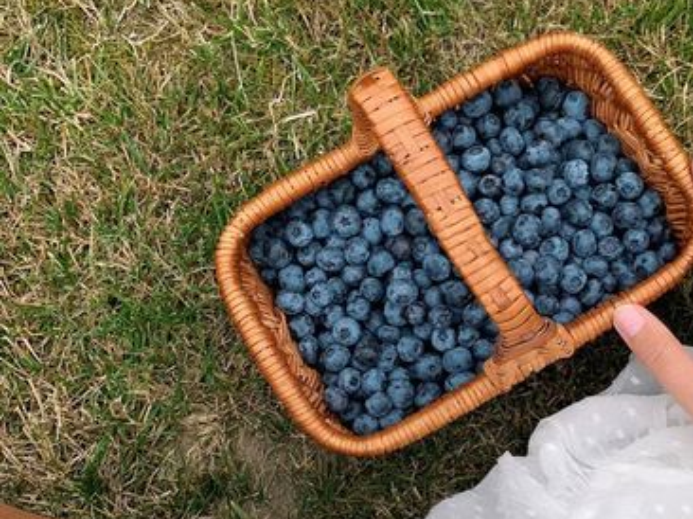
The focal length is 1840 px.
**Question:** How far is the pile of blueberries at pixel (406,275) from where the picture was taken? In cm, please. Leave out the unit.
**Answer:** 95.5

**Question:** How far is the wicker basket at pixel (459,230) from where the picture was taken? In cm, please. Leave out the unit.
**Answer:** 85.8

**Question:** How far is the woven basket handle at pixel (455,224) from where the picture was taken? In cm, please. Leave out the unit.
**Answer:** 85.8

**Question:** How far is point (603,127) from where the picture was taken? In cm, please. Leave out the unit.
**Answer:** 97.8

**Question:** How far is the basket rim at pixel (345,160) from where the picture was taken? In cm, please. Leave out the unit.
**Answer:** 93.8

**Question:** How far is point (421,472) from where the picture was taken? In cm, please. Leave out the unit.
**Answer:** 102.6

